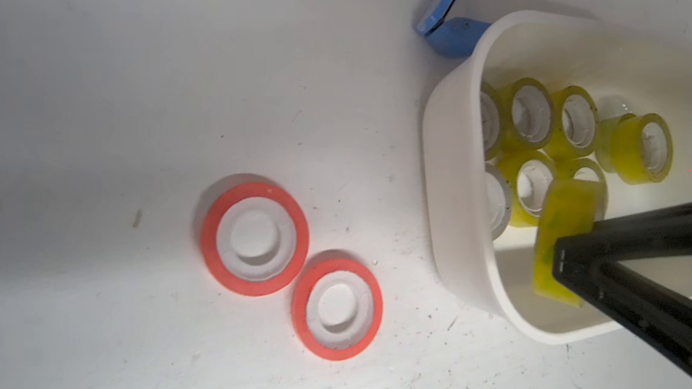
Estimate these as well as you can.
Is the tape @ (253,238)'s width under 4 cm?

no

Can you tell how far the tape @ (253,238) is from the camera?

21.0 cm

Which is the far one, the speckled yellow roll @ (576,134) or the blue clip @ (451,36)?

the speckled yellow roll

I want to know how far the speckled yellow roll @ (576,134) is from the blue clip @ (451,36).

12.9 cm

